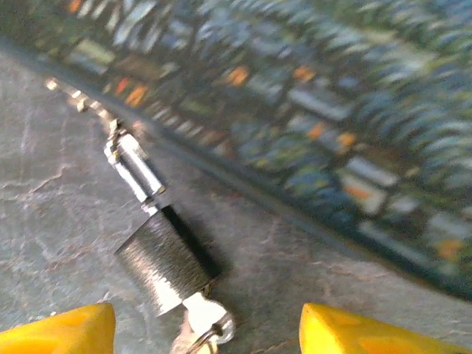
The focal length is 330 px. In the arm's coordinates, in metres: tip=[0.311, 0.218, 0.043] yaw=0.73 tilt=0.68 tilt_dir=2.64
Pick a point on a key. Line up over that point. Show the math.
Key: at (197, 343)
Where the gripper would land: (222, 309)
Gap right in the picture ≈ -0.009 m
Gap up in the picture ≈ -0.011 m
Picture right, in the arm's axes = (cos(yaw), sin(yaw)) = (cos(0.73), sin(0.73)) = (0.745, 0.667)
Picture up, in the arm's axes = (-sin(yaw), cos(yaw)) = (-0.667, 0.745)
Move = gap right · picture right + gap up · picture up = -0.009 · (0.745, 0.667) + (-0.011) · (-0.667, 0.745) = (0.001, -0.014) m
New position = tip + move = (0.311, 0.218) + (0.001, -0.014) = (0.312, 0.204) m
Length of the move = √(0.001² + (-0.014)²) = 0.014 m
Lined up before the move (within 0.02 m)? 0.014 < 0.02, so yes
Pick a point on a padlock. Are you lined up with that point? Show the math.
Padlock: at (166, 262)
Where the gripper would land: (222, 309)
Gap right in the picture ≈ -0.017 m
Gap up in the picture ≈ 0.017 m
Picture right, in the arm's axes = (cos(yaw), sin(yaw)) = (cos(0.73), sin(0.73)) = (0.745, 0.667)
Picture up, in the arm's axes = (-sin(yaw), cos(yaw)) = (-0.667, 0.745)
Move = gap right · picture right + gap up · picture up = -0.017 · (0.745, 0.667) + 0.017 · (-0.667, 0.745) = (-0.024, 0.001) m
New position = tip + move = (0.311, 0.218) + (-0.024, 0.001) = (0.287, 0.219) m
Length of the move = √((-0.024)² + 0.001²) = 0.024 m
Lined up (within 0.02 m)? 0.024 ≥ 0.02, so no
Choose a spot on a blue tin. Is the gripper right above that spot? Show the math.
Blue tin: at (338, 98)
Where the gripper would land: (222, 309)
Gap right in the picture ≈ 0.032 m
Gap up in the picture ≈ 0.041 m
Picture right, in the arm's axes = (cos(yaw), sin(yaw)) = (cos(0.73), sin(0.73)) = (0.745, 0.667)
Picture up, in the arm's axes = (-sin(yaw), cos(yaw)) = (-0.667, 0.745)
Move = gap right · picture right + gap up · picture up = 0.032 · (0.745, 0.667) + 0.041 · (-0.667, 0.745) = (-0.004, 0.052) m
New position = tip + move = (0.311, 0.218) + (-0.004, 0.052) = (0.307, 0.270) m
Length of the move = √((-0.004)² + 0.052²) = 0.052 m
Lined up (within 0.02 m)? 0.052 ≥ 0.02, so no
